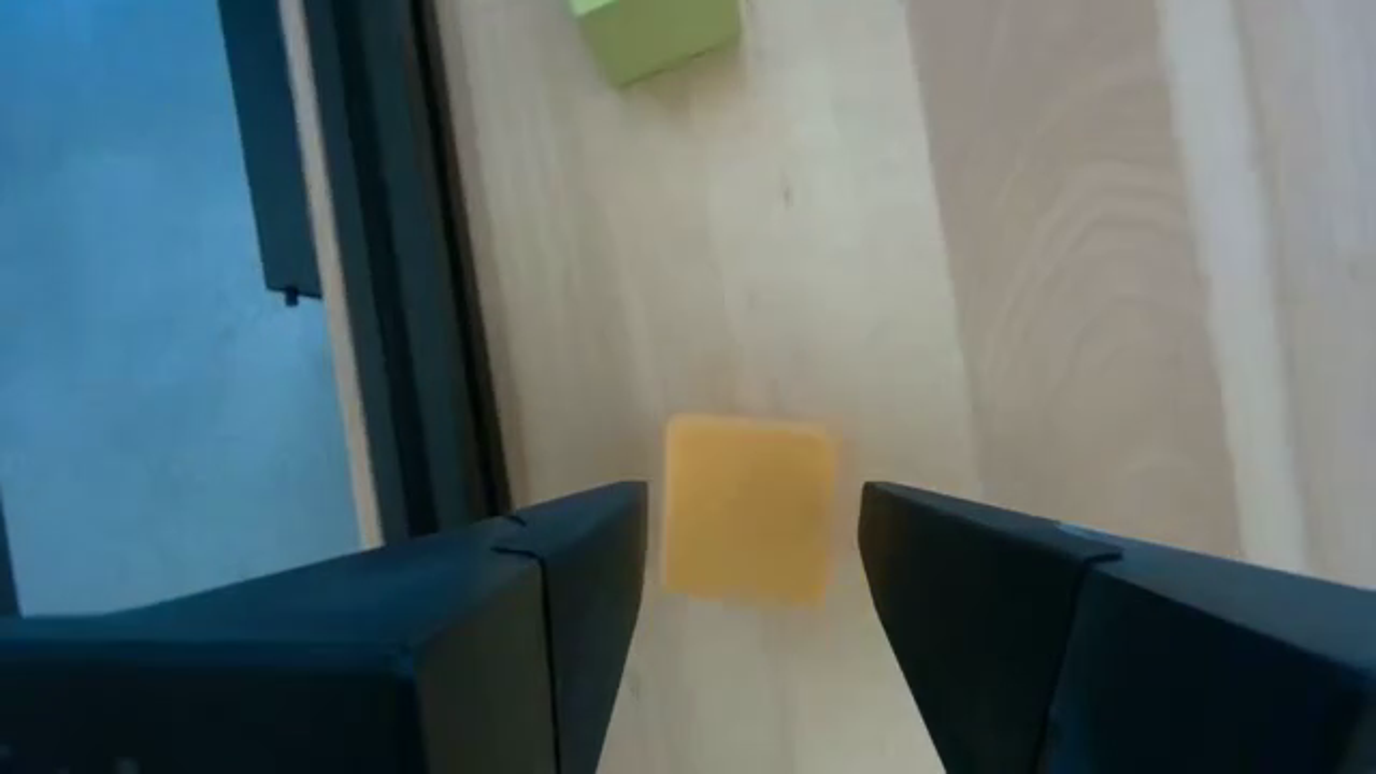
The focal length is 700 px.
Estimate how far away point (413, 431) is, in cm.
15.5
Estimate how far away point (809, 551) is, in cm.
12.5
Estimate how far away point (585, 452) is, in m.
0.161
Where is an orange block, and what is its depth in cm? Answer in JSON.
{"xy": [749, 510], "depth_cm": 12.7}
